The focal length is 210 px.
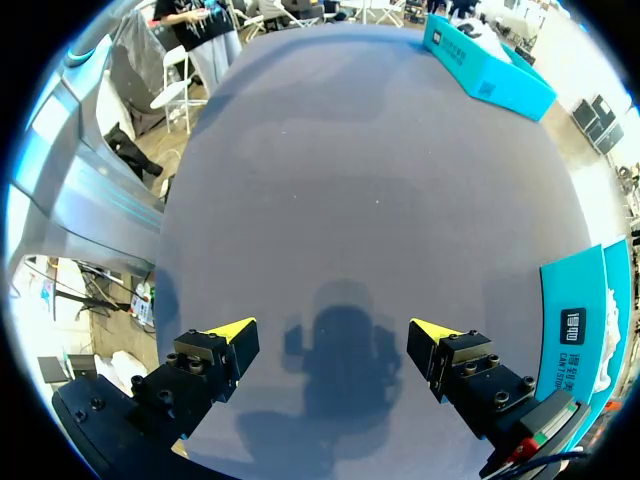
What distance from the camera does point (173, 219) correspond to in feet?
0.92

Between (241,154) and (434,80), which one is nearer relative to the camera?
(241,154)

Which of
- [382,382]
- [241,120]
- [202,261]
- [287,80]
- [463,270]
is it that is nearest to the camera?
[382,382]

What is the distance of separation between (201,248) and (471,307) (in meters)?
0.38

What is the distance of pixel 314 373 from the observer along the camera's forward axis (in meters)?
0.21

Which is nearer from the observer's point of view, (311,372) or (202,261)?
(311,372)

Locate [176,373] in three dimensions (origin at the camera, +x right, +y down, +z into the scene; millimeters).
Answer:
(-58, 47, 50)

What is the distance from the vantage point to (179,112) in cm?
152.0

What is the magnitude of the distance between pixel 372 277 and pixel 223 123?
40.3 cm

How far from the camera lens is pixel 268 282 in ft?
0.81

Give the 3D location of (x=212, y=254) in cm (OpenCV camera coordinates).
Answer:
(-17.0, 1.2, 26.0)

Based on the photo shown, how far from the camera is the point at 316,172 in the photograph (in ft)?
0.93

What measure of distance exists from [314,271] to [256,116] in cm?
31.5

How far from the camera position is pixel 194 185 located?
0.29 m

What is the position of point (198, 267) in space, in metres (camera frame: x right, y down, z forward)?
(-0.194, 0.031, 0.256)

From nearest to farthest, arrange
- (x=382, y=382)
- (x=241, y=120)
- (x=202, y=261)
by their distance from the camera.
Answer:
(x=382, y=382) < (x=202, y=261) < (x=241, y=120)

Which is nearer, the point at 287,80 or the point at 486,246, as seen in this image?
the point at 486,246

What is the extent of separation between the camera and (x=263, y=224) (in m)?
0.27

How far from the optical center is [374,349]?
0.22 m

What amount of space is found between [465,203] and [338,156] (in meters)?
0.20

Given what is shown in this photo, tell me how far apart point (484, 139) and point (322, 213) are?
0.35 metres

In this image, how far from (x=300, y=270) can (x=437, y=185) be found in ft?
0.73

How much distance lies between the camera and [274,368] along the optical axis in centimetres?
21.8
